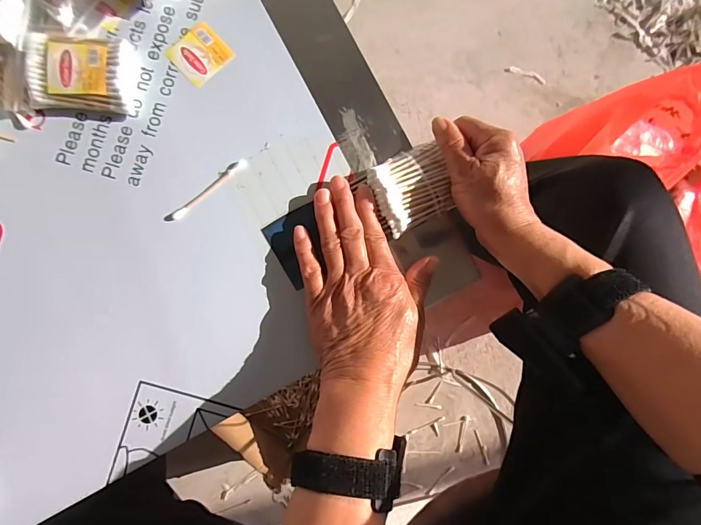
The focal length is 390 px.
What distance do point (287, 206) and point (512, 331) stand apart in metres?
0.206

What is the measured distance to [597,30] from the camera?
844 mm

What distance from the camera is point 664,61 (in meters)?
0.842

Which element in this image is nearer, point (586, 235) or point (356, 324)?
point (356, 324)

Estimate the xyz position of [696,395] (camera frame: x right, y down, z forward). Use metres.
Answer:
(0.192, 0.074, 0.214)

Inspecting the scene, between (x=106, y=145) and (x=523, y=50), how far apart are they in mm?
852

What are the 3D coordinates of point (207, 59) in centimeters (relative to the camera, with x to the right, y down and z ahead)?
(-12.0, -17.0, 32.3)

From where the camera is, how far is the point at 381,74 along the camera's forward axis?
0.820m

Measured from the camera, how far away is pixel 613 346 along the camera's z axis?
245 mm

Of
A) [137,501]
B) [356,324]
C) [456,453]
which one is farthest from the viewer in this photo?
[456,453]

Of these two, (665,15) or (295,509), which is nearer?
(295,509)

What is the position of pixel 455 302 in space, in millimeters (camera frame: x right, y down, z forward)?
(215, 82, 792)

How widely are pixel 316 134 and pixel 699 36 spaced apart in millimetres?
1001

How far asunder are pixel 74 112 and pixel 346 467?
34.0 cm

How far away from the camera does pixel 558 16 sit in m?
0.840

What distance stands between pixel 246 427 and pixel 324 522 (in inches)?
19.67

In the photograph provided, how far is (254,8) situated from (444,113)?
57.7cm

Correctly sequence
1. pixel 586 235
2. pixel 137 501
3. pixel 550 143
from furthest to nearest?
pixel 550 143
pixel 137 501
pixel 586 235

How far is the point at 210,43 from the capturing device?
0.324m

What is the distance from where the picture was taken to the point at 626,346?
0.240 metres

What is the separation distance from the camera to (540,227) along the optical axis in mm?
281

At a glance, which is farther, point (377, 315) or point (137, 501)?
point (137, 501)

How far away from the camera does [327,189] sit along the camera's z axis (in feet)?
1.036
